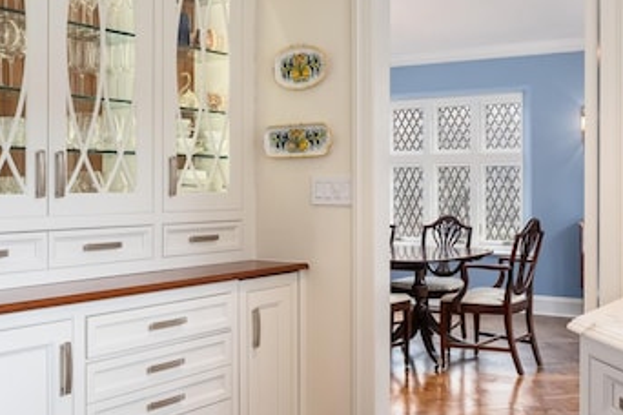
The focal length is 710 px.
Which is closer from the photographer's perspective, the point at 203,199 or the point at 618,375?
the point at 618,375

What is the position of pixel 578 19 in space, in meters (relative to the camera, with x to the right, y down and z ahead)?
(2.19, -1.55, 5.63)

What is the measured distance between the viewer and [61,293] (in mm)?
2288

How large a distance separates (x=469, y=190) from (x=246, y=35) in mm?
4389

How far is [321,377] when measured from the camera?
3.12m

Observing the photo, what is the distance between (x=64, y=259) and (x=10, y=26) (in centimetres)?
80

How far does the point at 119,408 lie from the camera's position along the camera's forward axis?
2441 mm

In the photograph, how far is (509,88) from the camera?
267 inches

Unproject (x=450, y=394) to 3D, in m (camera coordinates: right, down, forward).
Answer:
(0.82, 1.10, 4.16)

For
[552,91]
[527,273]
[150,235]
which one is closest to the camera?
[150,235]

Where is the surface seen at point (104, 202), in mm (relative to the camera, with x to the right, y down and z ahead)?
(-749, -18, 2720)

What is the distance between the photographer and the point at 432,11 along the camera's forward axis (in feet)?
17.9

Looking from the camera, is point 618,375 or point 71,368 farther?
point 71,368

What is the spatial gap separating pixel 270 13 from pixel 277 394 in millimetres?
1667

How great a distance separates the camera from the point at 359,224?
297 centimetres

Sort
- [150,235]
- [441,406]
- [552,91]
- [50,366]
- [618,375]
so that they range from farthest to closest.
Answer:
[552,91] → [441,406] → [150,235] → [50,366] → [618,375]

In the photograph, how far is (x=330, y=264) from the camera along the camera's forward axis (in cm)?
307

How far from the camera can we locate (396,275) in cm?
715

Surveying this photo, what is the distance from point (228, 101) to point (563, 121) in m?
4.30

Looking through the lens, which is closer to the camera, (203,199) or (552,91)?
(203,199)

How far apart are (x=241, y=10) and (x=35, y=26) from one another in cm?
98

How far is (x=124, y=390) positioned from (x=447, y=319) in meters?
2.71

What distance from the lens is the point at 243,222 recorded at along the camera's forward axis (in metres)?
3.26
